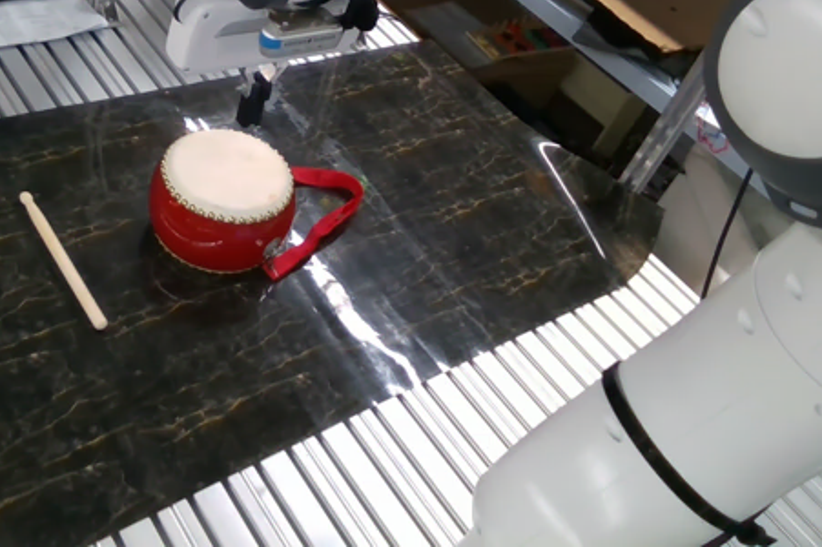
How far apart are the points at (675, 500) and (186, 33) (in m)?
0.524
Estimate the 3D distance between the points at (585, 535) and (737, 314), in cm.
15.3
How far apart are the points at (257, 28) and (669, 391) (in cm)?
48.2
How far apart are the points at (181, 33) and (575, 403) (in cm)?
45.5
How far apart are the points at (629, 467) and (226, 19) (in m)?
0.489
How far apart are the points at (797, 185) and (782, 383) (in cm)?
11.8
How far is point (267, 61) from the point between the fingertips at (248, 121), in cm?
9.3
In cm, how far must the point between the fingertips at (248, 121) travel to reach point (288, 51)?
10.1
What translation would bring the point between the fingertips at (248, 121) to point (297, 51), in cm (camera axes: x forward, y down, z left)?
-6.2, -6.1, -5.3
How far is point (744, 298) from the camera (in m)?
0.425
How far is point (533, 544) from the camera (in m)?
0.482
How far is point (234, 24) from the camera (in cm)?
75.0
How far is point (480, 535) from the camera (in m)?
0.518
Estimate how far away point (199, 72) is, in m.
0.765
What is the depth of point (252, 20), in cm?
75.9
